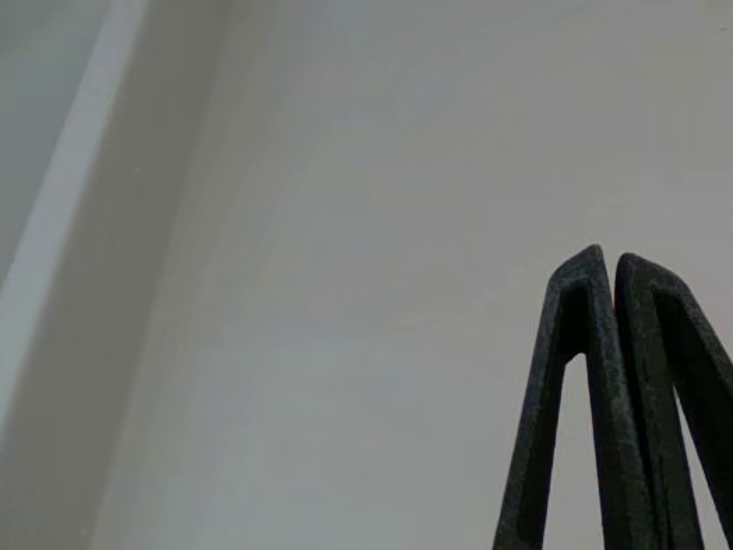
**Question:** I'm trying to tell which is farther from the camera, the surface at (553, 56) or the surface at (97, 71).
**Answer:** Looking at the surface at (553, 56) and the surface at (97, 71), the one further back is the surface at (553, 56).

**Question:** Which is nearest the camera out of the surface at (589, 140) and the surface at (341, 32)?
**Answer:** The surface at (589, 140) and the surface at (341, 32) differ in depth, and the closer of them is the surface at (589, 140).

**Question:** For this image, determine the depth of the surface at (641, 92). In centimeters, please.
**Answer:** Looking through the camera, the surface at (641, 92) is about 38.1 cm away.

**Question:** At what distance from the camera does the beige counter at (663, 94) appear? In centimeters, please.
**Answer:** The range from the camera to the beige counter at (663, 94) is 37.8 cm.

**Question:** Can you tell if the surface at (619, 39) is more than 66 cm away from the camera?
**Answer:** nope

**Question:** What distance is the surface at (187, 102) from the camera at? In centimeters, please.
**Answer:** The distance from the camera to the surface at (187, 102) comes out to 38.8 cm.

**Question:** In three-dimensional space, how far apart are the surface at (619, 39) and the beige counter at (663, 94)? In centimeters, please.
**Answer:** The Euclidean distance from the surface at (619, 39) to the beige counter at (663, 94) measures 3.9 cm.

